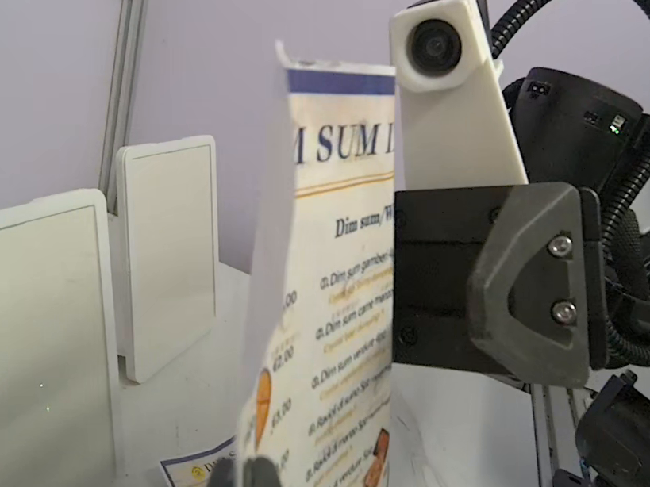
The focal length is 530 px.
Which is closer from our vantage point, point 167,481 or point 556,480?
point 167,481

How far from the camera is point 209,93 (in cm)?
84.1

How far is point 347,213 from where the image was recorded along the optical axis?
0.108 meters

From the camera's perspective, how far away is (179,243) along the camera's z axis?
1.858ft

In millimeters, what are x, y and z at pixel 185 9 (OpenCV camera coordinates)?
(-229, -357, 818)

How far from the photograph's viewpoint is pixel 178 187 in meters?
0.551

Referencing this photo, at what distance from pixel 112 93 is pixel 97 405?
636 millimetres

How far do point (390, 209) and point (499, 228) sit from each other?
0.212 ft

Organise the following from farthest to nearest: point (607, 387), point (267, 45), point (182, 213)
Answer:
1. point (267, 45)
2. point (182, 213)
3. point (607, 387)

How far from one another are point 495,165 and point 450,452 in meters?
0.425

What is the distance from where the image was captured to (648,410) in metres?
0.444

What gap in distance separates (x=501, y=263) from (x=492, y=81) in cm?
8.4

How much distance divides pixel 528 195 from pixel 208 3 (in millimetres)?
743

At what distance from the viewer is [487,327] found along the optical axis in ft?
0.490

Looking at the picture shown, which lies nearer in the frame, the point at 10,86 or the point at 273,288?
the point at 273,288

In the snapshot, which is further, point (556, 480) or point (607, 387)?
point (556, 480)

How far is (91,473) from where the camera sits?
0.379 meters

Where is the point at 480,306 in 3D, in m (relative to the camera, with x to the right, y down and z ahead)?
(0.039, 0.015, 0.149)

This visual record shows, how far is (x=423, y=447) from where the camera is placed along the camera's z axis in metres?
0.576

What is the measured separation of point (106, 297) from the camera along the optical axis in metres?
0.379

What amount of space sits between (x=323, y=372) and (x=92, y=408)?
1.051 feet

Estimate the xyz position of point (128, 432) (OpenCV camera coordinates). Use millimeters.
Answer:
(-175, 154, 467)

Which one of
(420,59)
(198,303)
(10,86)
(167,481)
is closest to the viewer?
(420,59)
